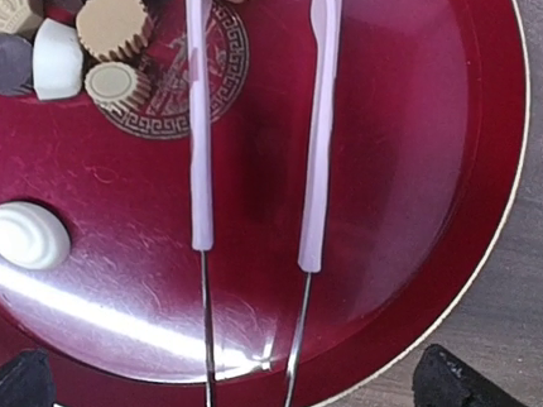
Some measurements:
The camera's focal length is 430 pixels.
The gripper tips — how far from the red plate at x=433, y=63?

15.0 cm

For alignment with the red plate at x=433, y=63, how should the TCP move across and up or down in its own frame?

right by 8.9 cm; up by 5.3 cm

